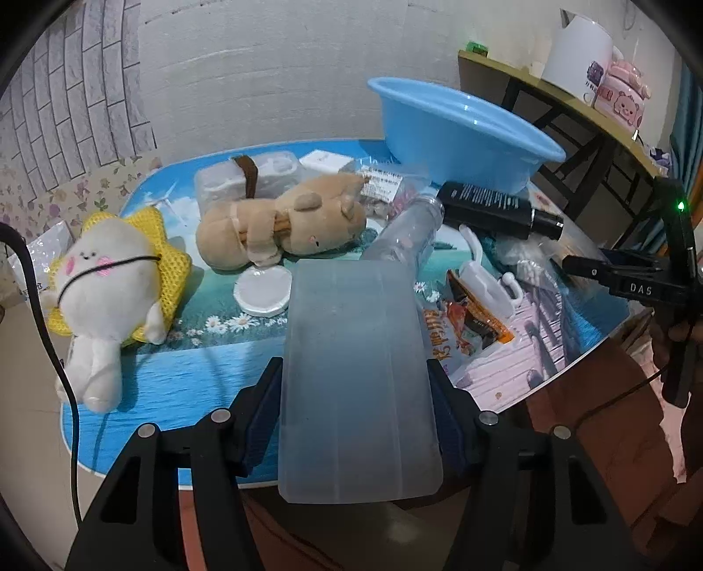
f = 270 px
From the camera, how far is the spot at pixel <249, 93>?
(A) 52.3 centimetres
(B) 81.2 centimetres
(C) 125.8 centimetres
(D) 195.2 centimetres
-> (A) 52.3 centimetres
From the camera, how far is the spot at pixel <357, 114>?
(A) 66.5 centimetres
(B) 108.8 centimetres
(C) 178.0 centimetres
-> (A) 66.5 centimetres
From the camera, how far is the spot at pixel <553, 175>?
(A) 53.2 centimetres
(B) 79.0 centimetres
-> (A) 53.2 centimetres
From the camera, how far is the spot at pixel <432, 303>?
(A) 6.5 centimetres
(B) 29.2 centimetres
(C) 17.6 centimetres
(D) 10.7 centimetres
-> (C) 17.6 centimetres
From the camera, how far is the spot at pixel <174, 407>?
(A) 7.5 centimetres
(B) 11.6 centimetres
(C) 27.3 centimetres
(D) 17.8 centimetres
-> (B) 11.6 centimetres
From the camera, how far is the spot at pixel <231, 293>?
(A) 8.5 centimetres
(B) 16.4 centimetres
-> (B) 16.4 centimetres
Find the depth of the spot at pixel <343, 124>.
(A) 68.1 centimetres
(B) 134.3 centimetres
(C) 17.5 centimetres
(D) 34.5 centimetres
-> (A) 68.1 centimetres
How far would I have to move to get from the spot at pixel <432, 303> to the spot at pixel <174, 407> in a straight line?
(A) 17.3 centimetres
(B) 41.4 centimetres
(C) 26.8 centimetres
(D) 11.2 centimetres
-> (A) 17.3 centimetres
